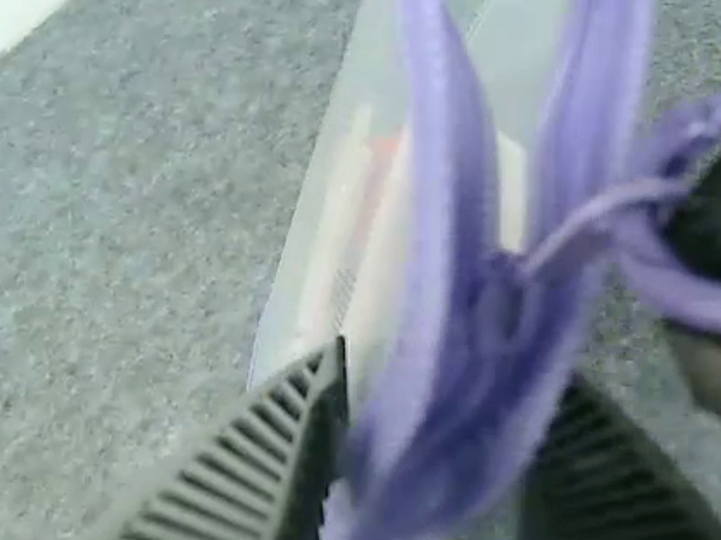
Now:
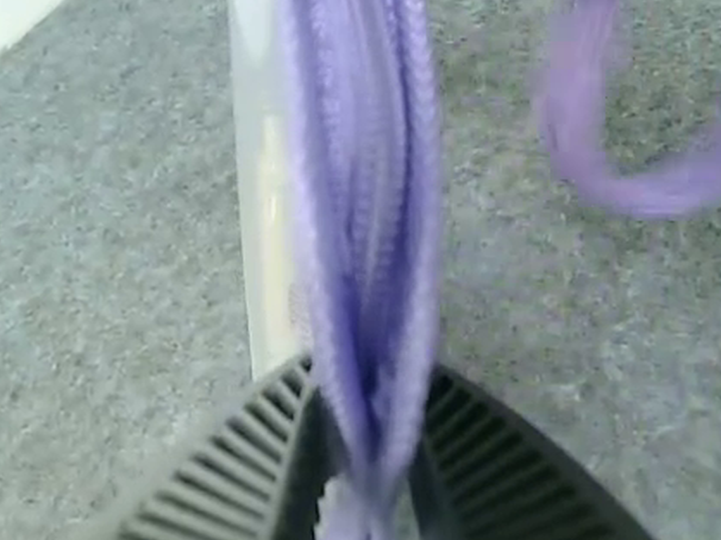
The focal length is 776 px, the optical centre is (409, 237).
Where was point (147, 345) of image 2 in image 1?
[143, 355]
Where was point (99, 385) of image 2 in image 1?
[93, 395]
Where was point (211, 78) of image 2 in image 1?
[212, 84]
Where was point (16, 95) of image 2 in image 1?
[14, 99]
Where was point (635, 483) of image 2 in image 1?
hidden
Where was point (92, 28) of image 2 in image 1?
[92, 32]
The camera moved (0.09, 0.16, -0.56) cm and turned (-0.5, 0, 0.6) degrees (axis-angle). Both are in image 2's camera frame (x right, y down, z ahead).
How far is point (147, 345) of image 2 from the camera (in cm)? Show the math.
In image 1: (143, 355)
Lens distortion: small
Without the rotation = (143, 355) rotated by (0.5, 0, -0.6) degrees = (145, 351)
Shift in y = 351 − 345 = 6 px, too small to triangulate
Estimated depth ≈ 31.7 cm
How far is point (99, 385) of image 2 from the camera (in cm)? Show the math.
In image 1: (93, 395)
Lens distortion: small
Without the rotation = (93, 395) rotated by (0.5, 0, -0.6) degrees = (95, 391)
Shift in y = 391 − 385 = 6 px, too small to triangulate
Estimated depth ≈ 31.2 cm
